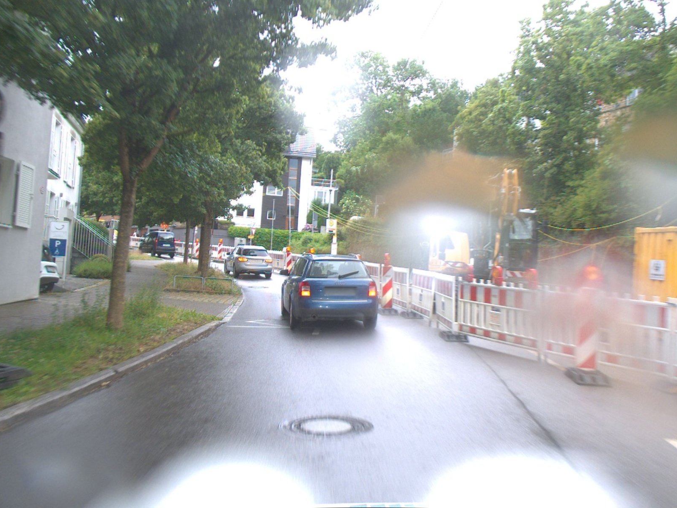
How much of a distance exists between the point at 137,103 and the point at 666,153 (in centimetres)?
1376

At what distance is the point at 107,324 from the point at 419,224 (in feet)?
106

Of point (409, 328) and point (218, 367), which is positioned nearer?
point (218, 367)

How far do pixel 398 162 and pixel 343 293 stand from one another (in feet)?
225

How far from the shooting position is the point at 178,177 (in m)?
12.2

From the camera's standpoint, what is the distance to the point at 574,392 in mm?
7778

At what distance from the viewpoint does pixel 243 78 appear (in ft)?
40.1

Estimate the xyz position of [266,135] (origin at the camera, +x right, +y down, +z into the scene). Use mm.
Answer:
(-2475, -3901, 23676)

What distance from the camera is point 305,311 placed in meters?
12.6

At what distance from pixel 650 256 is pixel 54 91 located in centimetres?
1221

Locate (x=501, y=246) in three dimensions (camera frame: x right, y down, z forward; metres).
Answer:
(4.11, -0.17, 17.05)

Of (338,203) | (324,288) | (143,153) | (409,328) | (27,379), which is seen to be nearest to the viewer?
(27,379)

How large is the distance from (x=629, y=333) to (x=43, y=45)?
1311 cm

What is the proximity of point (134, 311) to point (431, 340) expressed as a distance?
5.67 meters

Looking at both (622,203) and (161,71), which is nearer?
(161,71)

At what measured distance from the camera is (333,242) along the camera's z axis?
52.1 meters

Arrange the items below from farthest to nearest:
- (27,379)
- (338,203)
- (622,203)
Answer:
(338,203)
(622,203)
(27,379)

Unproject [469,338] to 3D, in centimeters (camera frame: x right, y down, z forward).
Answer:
(234, 144, 1215)

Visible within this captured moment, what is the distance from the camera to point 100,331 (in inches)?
423

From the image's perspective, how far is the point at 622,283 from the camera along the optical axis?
2136 centimetres

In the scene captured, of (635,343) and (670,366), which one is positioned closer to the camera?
(670,366)

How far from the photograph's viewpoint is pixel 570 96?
87.8ft

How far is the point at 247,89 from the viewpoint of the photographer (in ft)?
44.0
